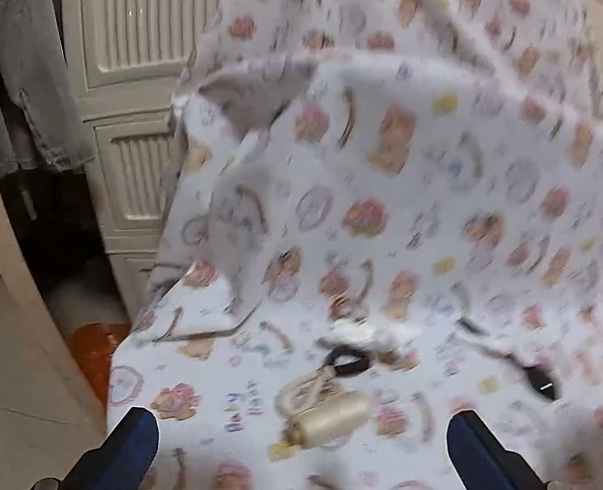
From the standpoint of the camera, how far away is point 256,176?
224 mm

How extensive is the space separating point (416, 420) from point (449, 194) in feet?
0.537

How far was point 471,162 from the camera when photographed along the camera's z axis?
0.775 ft

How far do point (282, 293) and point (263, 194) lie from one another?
9.2 cm

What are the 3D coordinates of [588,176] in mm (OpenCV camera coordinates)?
(246, -73, 235)

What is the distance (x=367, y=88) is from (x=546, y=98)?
5.83 inches

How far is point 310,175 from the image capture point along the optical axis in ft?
0.749

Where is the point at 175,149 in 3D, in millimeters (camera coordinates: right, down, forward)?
(-104, -83, 284)

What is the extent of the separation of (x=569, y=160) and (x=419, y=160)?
137 mm

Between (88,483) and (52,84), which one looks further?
(52,84)

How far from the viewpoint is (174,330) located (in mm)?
248

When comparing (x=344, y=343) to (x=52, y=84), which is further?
(x=52, y=84)

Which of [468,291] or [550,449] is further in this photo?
[468,291]

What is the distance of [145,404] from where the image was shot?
0.208m

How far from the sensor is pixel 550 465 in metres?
0.176

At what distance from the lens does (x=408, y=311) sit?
0.299 metres

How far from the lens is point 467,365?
25.6cm
